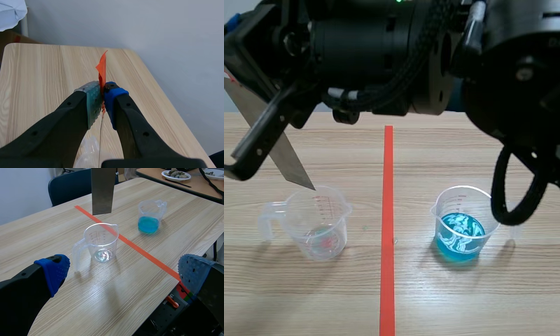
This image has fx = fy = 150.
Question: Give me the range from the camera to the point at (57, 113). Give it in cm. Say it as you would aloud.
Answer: Eight centimetres

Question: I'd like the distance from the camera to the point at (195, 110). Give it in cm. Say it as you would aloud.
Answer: Ninety-five centimetres

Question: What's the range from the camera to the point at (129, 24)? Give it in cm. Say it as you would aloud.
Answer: Seventy-five centimetres

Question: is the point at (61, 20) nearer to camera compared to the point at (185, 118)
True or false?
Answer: True

